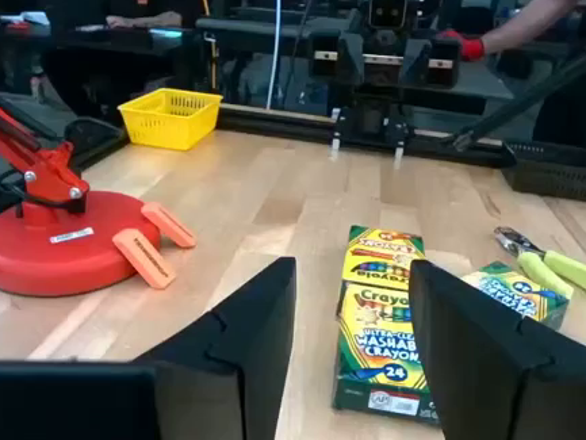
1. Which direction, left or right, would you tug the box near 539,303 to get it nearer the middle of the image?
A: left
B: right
A
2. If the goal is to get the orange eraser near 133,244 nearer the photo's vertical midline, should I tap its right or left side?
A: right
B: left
B
